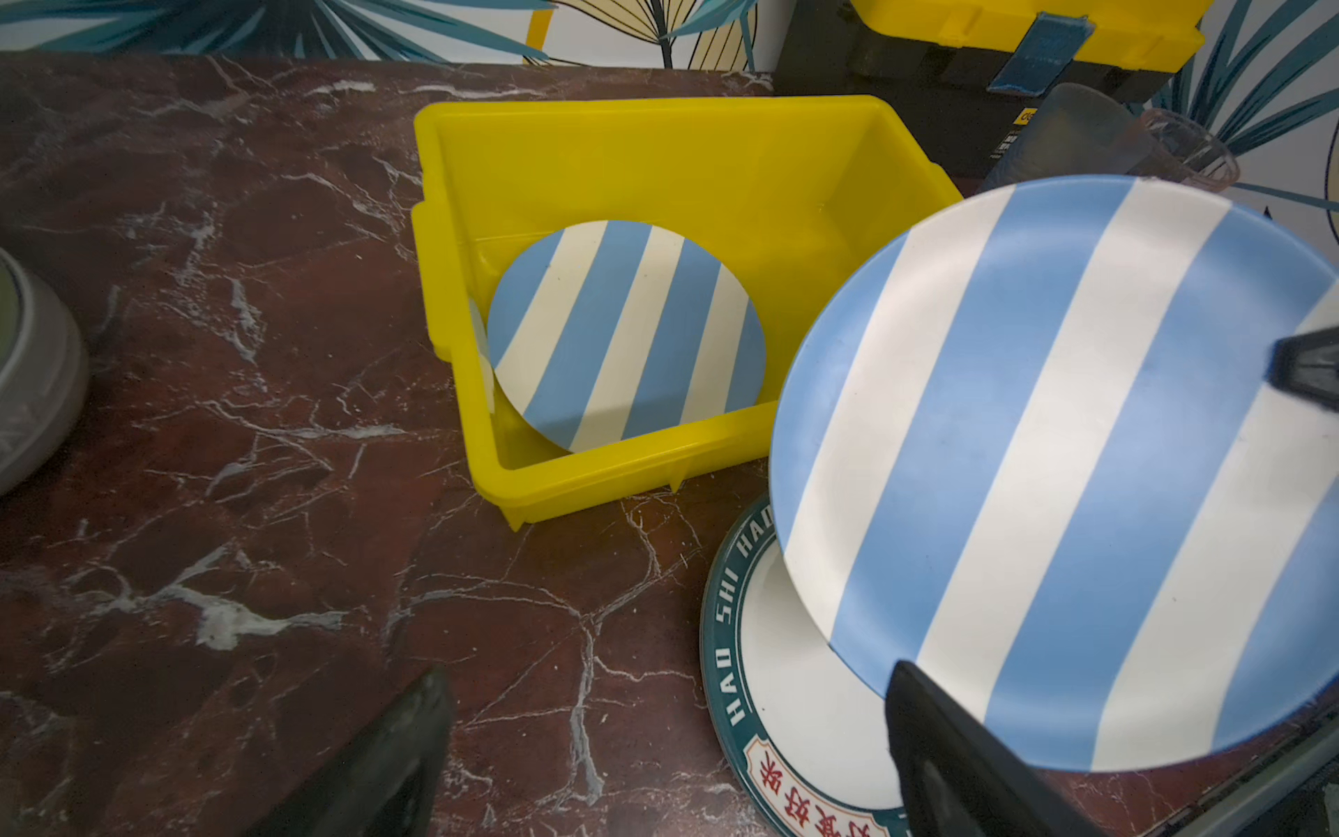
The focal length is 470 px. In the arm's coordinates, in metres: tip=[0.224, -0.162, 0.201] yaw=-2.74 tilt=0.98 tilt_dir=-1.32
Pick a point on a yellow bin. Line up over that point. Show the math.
Yellow bin: at (792, 184)
Going straight down, the gripper lands at: (587, 688)
Error right in the picture: about 0.156 m
Error up in the picture: about 0.377 m
Picture right, in the arm's axes = (cos(yaw), sin(yaw)) = (cos(-2.74), sin(-2.74)) = (-0.920, -0.391)
Picture up, in the arm's axes = (-sin(yaw), cos(yaw)) = (0.391, -0.920)
Move = error right * picture right + error up * picture up = 0.156 * (-0.920, -0.391) + 0.377 * (0.391, -0.920) = (0.004, -0.408) m
Goal = tip + move = (0.224, -0.162) + (0.004, -0.408) = (0.228, -0.570) m
Distance to move = sqrt(0.004^2 + (-0.408)^2) = 0.408 m
Already lined up (within 0.02 m)? 0.408 >= 0.02, so no
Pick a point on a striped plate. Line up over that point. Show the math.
Striped plate: at (1057, 489)
Going straight down, the gripper lands at: (587, 688)
Error right in the picture: about 0.156 m
Error up in the picture: about 0.059 m
Picture right, in the arm's axes = (cos(yaw), sin(yaw)) = (cos(-2.74), sin(-2.74)) = (-0.920, -0.391)
Picture up, in the arm's axes = (-sin(yaw), cos(yaw)) = (0.391, -0.920)
Move = error right * picture right + error up * picture up = 0.156 * (-0.920, -0.391) + 0.059 * (0.391, -0.920) = (-0.120, -0.115) m
Goal = tip + move = (0.224, -0.162) + (-0.120, -0.115) = (0.104, -0.277) m
Distance to move = sqrt((-0.120)^2 + (-0.115)^2) = 0.166 m
Already lined up (within 0.02 m)? 0.166 >= 0.02, so no
